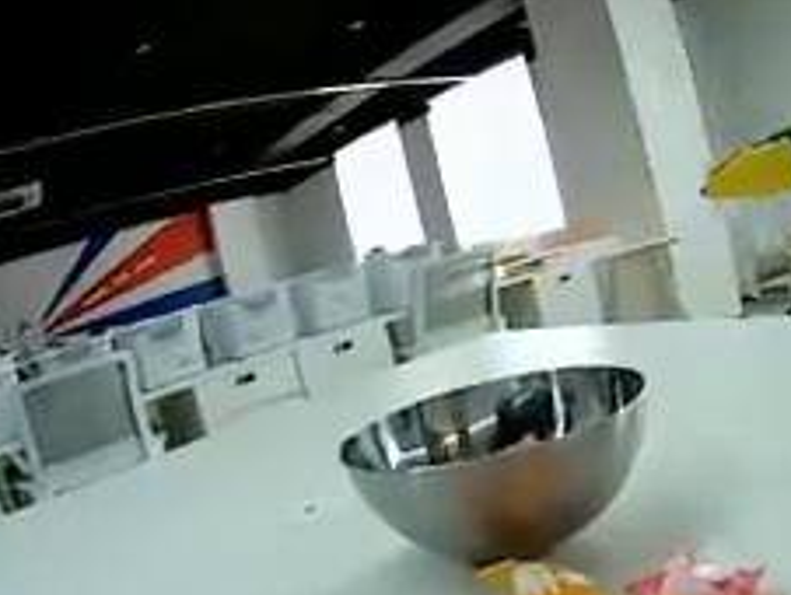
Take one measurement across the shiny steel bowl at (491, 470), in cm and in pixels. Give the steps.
Actual span ≈ 15.7 cm
Edges: (368, 500), (638, 440)
Span in the image = √((638 − 368)² + (500 − 440)²) = 277 px
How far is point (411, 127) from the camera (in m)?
5.481
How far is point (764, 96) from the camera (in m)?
4.639
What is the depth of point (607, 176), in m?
4.453
